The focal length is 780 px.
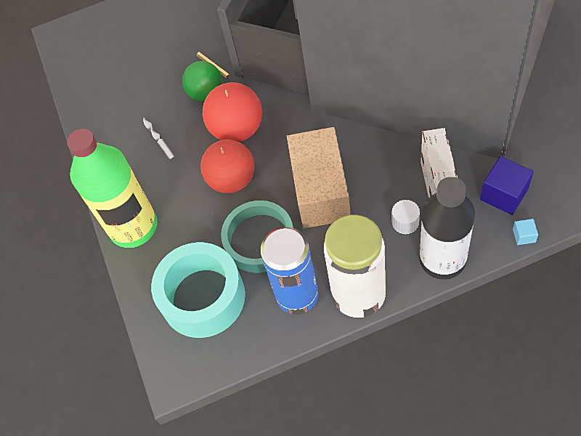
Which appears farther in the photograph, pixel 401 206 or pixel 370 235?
pixel 401 206

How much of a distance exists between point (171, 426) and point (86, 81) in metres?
0.801

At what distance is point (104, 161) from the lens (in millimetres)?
889

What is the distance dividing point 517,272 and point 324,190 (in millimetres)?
903

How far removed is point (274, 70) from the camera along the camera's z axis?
3.548ft

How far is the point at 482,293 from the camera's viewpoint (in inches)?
67.13

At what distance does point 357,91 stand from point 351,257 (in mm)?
291

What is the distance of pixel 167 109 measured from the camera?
1.128 metres

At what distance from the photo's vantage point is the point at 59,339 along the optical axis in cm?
177.0

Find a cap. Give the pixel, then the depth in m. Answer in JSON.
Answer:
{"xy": [405, 216], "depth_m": 0.965}

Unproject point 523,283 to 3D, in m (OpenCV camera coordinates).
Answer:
(0.512, 0.143, 1.706)

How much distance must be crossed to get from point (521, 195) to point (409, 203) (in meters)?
0.138

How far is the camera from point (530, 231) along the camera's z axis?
0.942m

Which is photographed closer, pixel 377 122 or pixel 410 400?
pixel 377 122

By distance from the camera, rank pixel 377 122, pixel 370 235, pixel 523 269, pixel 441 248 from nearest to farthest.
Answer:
pixel 370 235 < pixel 441 248 < pixel 377 122 < pixel 523 269

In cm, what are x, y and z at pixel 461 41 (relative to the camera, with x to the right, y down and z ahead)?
(19.0, -19.6, 86.2)

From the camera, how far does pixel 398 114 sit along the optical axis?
3.362 feet

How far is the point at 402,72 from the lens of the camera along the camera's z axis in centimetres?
94.7
